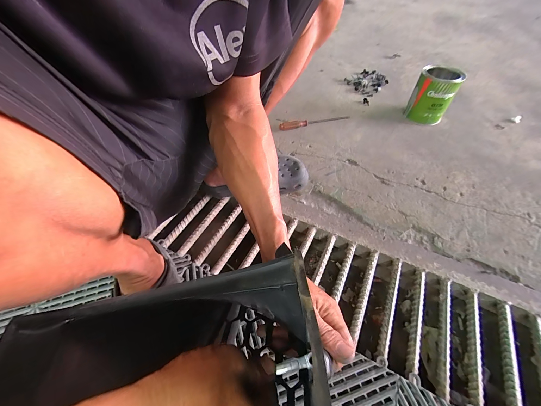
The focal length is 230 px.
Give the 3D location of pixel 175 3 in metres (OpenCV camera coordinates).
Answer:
(-0.077, -0.161, 0.188)

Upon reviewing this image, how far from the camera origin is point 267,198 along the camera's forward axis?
318mm

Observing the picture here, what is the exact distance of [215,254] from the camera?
1.998 ft

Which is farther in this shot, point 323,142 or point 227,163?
point 323,142

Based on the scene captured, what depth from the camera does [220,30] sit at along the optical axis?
218 millimetres

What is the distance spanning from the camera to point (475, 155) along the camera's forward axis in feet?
2.085

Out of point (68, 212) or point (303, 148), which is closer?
point (68, 212)

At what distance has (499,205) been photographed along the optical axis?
538 mm

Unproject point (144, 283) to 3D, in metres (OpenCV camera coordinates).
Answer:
(-0.192, 0.123, 0.356)

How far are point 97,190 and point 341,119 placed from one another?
75.5 centimetres

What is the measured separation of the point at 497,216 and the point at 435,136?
0.295 m

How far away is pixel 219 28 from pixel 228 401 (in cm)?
29.3

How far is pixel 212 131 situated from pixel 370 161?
0.469 meters

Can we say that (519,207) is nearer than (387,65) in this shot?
Yes

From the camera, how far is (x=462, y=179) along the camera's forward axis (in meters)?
0.585

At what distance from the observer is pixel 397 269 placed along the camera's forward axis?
475 mm

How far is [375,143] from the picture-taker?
2.228 ft

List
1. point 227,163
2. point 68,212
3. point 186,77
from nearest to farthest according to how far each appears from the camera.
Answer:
point 68,212 → point 186,77 → point 227,163

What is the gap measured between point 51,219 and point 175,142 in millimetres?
200

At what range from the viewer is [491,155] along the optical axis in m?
0.655

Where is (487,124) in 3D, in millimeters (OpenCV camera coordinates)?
(701, -254, 753)

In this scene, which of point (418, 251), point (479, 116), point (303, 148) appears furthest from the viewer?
point (479, 116)

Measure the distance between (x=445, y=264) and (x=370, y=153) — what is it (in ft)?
1.078
